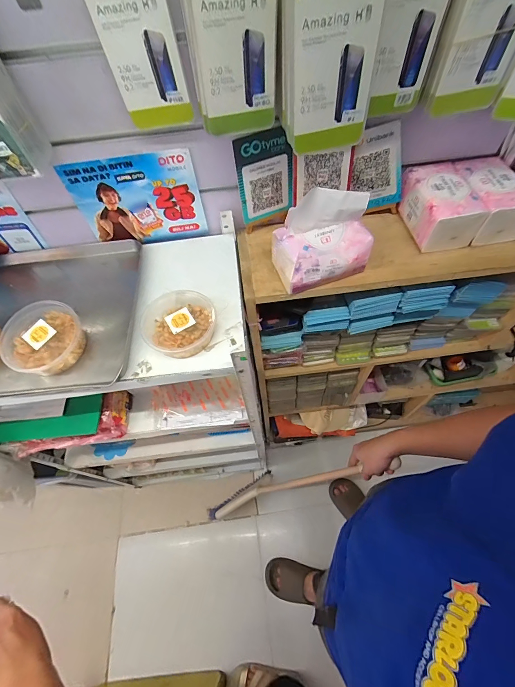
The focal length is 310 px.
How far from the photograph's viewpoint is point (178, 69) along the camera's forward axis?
16.17 inches

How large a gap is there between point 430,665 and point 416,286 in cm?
51.5

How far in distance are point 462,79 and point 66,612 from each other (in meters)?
1.892

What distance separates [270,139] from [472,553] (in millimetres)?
558

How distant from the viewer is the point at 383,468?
61.9 centimetres

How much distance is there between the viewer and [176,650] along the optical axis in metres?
1.146

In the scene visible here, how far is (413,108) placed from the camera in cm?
43.7

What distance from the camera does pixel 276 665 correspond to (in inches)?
43.27

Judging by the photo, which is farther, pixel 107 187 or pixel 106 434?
pixel 106 434

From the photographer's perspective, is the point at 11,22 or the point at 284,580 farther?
the point at 284,580

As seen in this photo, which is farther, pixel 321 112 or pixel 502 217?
pixel 502 217

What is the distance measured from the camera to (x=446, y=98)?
42.2cm

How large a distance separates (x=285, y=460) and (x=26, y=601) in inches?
44.40

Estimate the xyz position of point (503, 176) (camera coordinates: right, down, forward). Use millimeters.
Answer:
(419, -284, 536)

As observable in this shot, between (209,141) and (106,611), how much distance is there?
1.691 metres

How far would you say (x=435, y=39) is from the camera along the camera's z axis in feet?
1.122

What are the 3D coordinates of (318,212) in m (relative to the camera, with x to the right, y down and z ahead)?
(0.093, -0.200, 0.482)

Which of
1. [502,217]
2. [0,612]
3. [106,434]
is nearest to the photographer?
[0,612]

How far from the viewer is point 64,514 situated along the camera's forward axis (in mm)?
1415

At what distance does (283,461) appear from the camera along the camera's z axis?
1.348 metres

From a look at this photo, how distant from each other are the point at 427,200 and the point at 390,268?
0.400 feet

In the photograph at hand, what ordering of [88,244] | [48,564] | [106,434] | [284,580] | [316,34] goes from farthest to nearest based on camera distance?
[48,564], [284,580], [106,434], [88,244], [316,34]

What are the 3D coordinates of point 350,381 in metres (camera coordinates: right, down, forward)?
(0.277, 0.113, 0.934)
